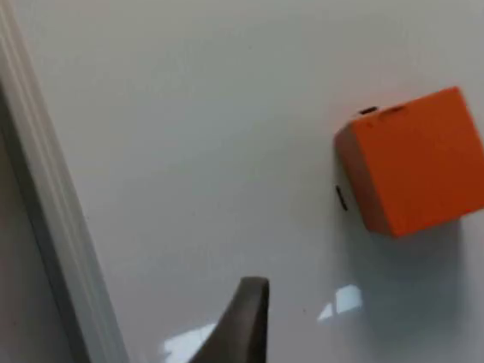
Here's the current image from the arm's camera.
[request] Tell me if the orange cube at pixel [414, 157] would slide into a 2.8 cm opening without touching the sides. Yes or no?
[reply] No.
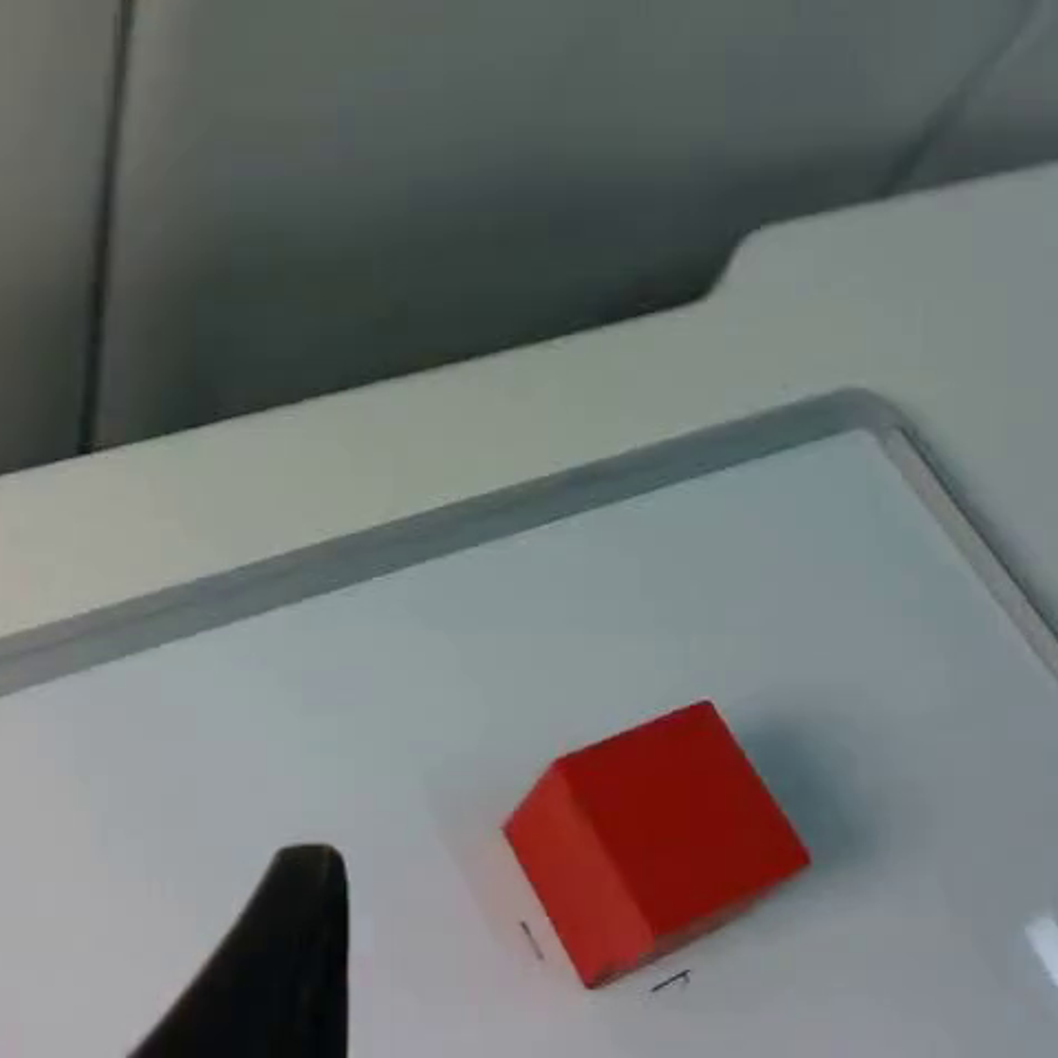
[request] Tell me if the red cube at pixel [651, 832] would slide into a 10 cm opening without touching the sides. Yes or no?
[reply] Yes.
